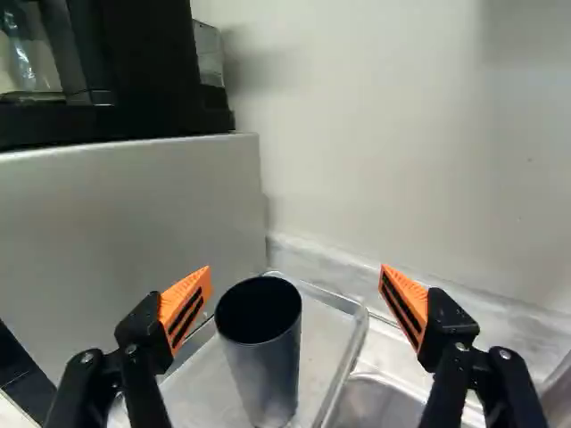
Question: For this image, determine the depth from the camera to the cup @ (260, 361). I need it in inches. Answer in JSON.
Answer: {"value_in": 7.6}

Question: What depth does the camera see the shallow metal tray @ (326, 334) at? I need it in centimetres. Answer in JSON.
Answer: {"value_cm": 37.6}

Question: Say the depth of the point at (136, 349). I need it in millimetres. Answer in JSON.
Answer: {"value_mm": 101}

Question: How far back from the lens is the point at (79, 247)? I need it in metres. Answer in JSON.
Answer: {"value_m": 0.199}

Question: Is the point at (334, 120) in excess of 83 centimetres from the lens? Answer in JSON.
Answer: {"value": false}

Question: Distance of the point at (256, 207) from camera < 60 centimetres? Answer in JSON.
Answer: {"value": true}

